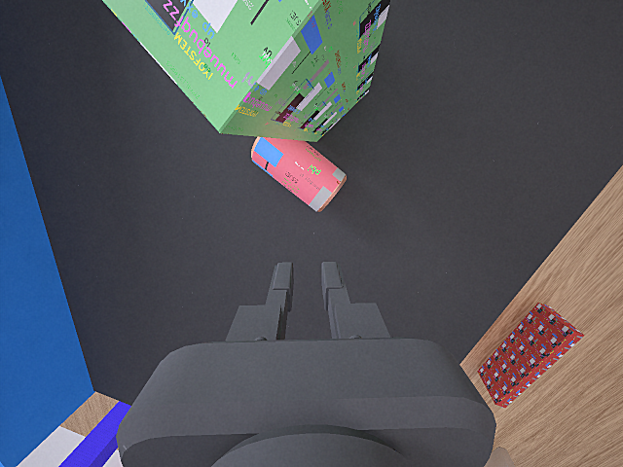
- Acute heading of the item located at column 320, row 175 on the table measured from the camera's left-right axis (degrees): 37 deg
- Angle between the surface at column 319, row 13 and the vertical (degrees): 1 deg
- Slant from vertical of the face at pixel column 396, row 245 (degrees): 90 deg
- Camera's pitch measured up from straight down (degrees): 25 deg
